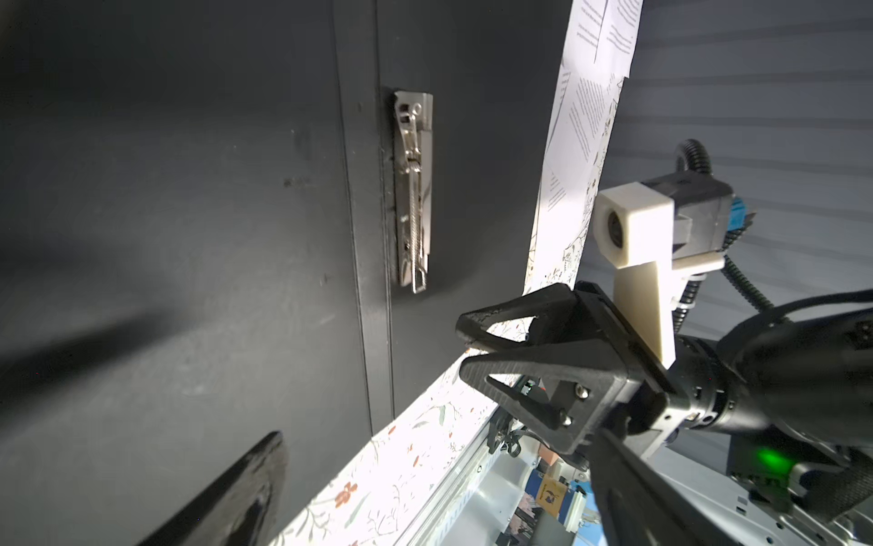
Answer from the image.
### Along the gripper's forward direction, how far do the fingertips have left to the metal clip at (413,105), in millimeters? No need to be exact.
roughly 119mm

### Vertical misalignment, gripper frame, to the metal clip: how much and which way, in millimeters? No need to be exact.
up 89mm

### How far to the side of the end effector does the metal clip lie, in millimeters? No need to be exact.
left 10mm

